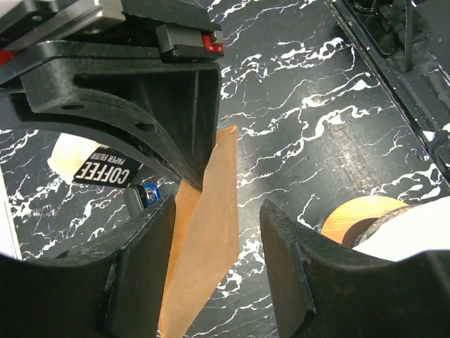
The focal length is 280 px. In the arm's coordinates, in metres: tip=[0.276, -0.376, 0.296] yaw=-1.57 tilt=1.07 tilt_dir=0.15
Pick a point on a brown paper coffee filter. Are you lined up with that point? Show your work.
Brown paper coffee filter: at (205, 249)
Where the gripper would land if lowered straight down: (236, 209)
Offset right in the image ≈ -0.013 m
Offset up in the image ≈ -0.025 m
Image right, in the arm's axes = (cos(yaw), sin(yaw)) = (cos(-1.57), sin(-1.57)) = (0.001, -1.000)
Image up, in the arm's axes = (-sin(yaw), cos(yaw)) = (1.000, 0.001)
Move = offset right * image right + offset up * image up = -0.013 * (0.001, -1.000) + (-0.025) * (1.000, 0.001) = (-0.025, 0.013) m
Goal = tip + move = (0.276, -0.376) + (-0.025, 0.013) = (0.251, -0.363) m
Distance to move = sqrt((-0.025)^2 + 0.013^2) = 0.028 m
Lined up (within 0.02 m)? 0.028 >= 0.02, so no
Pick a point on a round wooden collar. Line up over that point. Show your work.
Round wooden collar: at (360, 209)
Where the gripper would land if lowered straight down: (236, 209)
Offset right in the image ≈ 0.099 m
Offset up in the image ≈ 0.003 m
Image right, in the arm's axes = (cos(yaw), sin(yaw)) = (cos(-1.57), sin(-1.57)) = (0.001, -1.000)
Image up, in the arm's axes = (-sin(yaw), cos(yaw)) = (1.000, 0.001)
Move = offset right * image right + offset up * image up = 0.099 * (0.001, -1.000) + 0.003 * (1.000, 0.001) = (0.003, -0.099) m
Goal = tip + move = (0.276, -0.376) + (0.003, -0.099) = (0.279, -0.475) m
Distance to move = sqrt(0.003^2 + (-0.099)^2) = 0.099 m
Lined up before moving (within 0.02 m)? 0.099 >= 0.02, so no
